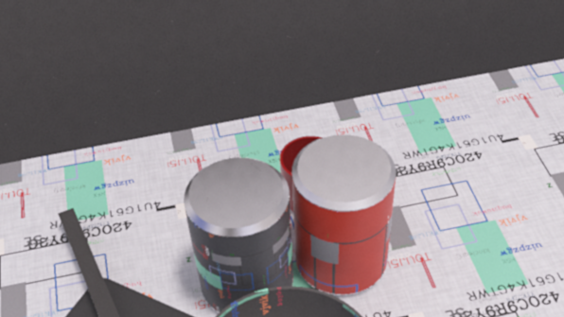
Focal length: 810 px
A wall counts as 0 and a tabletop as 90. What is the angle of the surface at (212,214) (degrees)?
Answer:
90°
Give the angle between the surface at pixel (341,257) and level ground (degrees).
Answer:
90°
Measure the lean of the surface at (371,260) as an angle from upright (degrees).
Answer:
0°
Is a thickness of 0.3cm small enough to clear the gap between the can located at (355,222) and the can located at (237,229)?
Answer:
yes
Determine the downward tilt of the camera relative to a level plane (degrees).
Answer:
46°
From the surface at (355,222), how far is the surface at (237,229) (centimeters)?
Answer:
8.4cm
